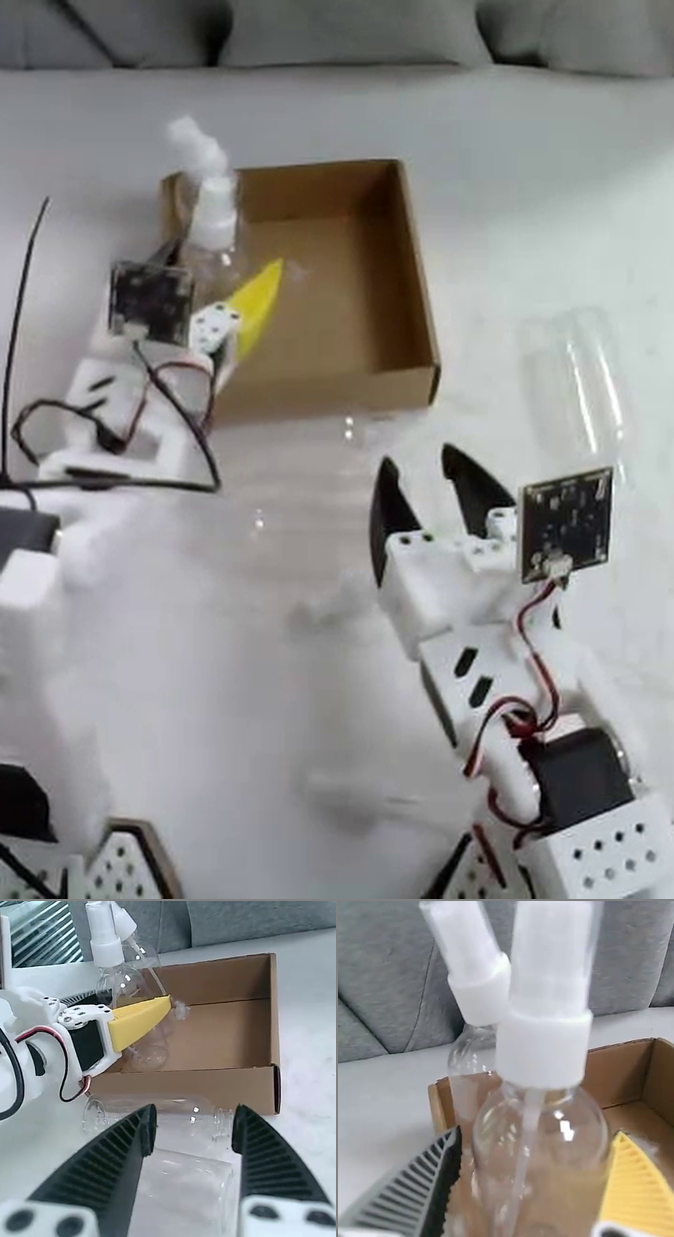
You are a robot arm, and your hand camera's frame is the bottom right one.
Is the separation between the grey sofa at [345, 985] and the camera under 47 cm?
Yes.
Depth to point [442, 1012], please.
Looks like 36.8 cm.
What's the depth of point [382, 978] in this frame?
Close to 32.5 cm.
